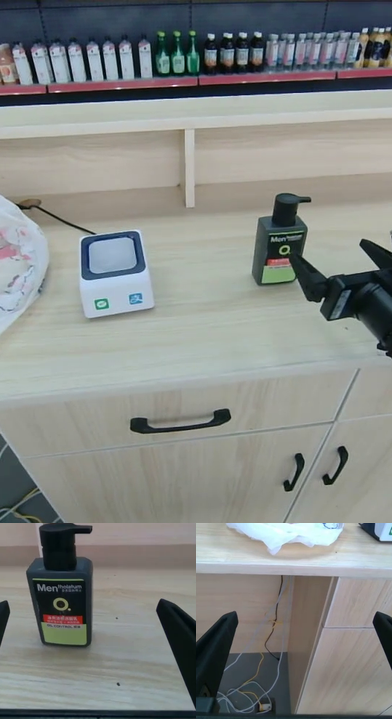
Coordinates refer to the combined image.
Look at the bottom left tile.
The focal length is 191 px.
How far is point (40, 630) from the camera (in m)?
0.23
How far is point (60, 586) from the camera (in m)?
0.19
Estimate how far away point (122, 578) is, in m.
0.38
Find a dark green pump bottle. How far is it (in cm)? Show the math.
Pixel: (59, 596)
Edges: (28, 584), (91, 584)
Apparent size = 91 - 28 = 63 px
Real size ≈ 6.5 cm
Depth = focal length · real size / apparent size = 191 · 6.5 / 63 = 19.7 cm
